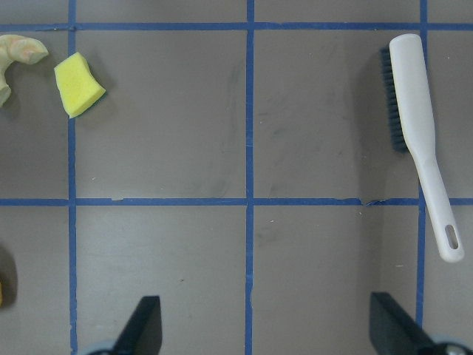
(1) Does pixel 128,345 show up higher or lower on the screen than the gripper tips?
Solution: lower
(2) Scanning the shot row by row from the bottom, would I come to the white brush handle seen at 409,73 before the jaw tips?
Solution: no
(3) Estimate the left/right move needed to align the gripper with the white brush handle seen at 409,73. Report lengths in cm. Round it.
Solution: right 20
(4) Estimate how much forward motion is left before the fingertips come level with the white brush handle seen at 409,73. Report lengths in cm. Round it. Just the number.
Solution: 27
